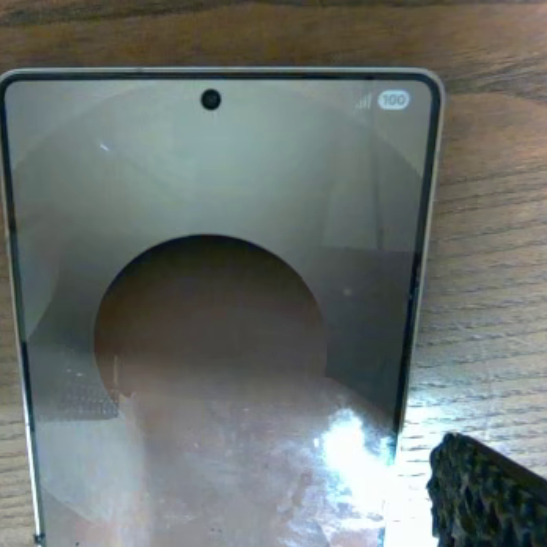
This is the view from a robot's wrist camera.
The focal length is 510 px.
1. How far must the jaws travel forward to reach the level of the phone at 217,189?
A: 0.028 m
B: 0.054 m
A
2. Aligning with the phone at 217,189. Lateral correction? Vertical correction?
A: right: 0.003 m / up: 0.045 m
B: right: 0.003 m / down: 0.045 m
A
